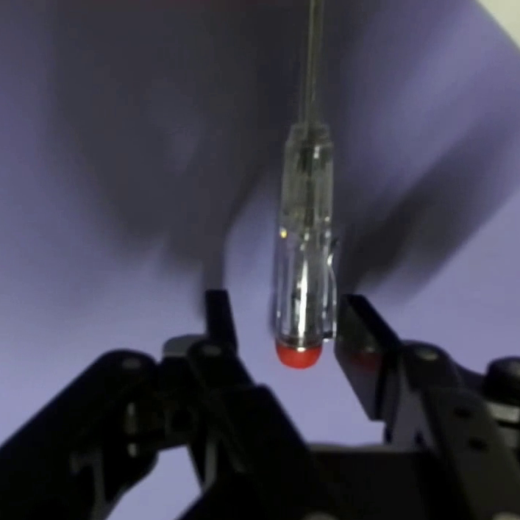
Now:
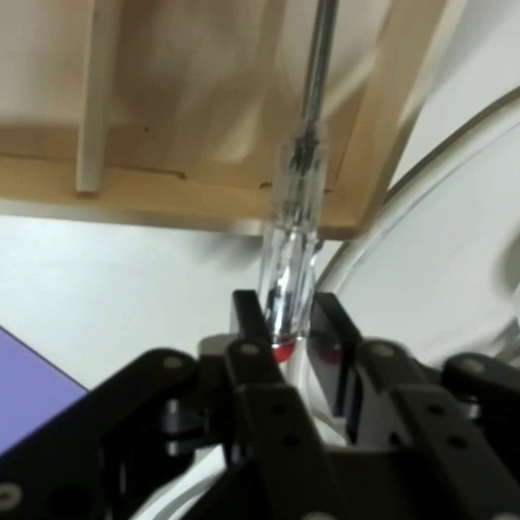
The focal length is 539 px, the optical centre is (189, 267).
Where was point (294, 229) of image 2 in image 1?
moved
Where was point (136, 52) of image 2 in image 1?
out of view
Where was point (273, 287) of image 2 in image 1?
moved
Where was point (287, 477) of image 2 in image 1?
on the gripper
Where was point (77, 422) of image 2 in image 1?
on the gripper
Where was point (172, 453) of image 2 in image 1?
on the gripper
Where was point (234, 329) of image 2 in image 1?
on the gripper
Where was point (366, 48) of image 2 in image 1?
out of view
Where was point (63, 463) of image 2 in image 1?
on the gripper
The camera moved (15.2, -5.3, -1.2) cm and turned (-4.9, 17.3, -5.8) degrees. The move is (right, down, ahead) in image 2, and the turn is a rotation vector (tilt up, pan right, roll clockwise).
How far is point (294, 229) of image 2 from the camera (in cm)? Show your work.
Same point in image 1: it moved, so can't triangulate
Depth by eye ≈ 15.5 cm
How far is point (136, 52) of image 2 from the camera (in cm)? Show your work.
Same point in image 1: out of view, so can't triangulate
Depth by eye ≈ 15.7 cm
